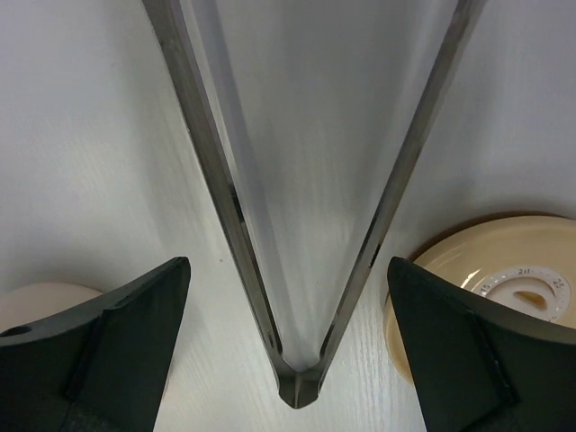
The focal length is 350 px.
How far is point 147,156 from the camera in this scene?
0.159 metres

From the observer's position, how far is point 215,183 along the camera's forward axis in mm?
161

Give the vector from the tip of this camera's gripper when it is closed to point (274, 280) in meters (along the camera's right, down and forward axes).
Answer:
(-0.007, 0.012, 0.034)

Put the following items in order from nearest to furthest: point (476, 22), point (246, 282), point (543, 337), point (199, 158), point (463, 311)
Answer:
point (543, 337), point (463, 311), point (476, 22), point (199, 158), point (246, 282)

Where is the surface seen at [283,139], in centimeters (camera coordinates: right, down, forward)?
(-0.4, -3.4, 14.9)

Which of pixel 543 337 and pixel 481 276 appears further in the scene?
pixel 481 276

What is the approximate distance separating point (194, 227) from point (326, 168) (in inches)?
2.79

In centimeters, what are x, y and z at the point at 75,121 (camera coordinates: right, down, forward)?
(-9.6, -4.4, 15.5)

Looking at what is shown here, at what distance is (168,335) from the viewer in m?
0.125

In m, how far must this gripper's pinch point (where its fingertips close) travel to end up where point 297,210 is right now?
0.028

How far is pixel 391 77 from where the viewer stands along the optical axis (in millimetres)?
133

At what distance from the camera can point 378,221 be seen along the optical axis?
16.1 cm

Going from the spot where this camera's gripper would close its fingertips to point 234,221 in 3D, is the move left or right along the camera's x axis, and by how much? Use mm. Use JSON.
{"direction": "left", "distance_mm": 26}

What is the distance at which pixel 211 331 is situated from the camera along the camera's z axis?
0.205 meters

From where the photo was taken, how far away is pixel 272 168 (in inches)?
6.11

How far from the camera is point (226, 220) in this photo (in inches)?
6.68

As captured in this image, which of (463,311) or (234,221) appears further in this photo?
(234,221)

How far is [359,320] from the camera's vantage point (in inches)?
7.46

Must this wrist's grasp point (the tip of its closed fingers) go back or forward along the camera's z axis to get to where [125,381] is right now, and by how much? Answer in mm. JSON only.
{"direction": "back", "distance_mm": 56}

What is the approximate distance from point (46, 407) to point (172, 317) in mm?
64

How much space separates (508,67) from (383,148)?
0.171 feet

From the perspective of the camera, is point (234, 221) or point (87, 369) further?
point (234, 221)

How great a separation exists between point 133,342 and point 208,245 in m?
0.083

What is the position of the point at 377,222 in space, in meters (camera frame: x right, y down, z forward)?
(0.039, 0.001, 0.162)

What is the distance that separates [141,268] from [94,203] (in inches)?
1.63

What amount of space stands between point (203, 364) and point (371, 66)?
19.2 cm

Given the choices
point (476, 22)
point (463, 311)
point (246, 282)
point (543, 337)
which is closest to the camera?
point (543, 337)
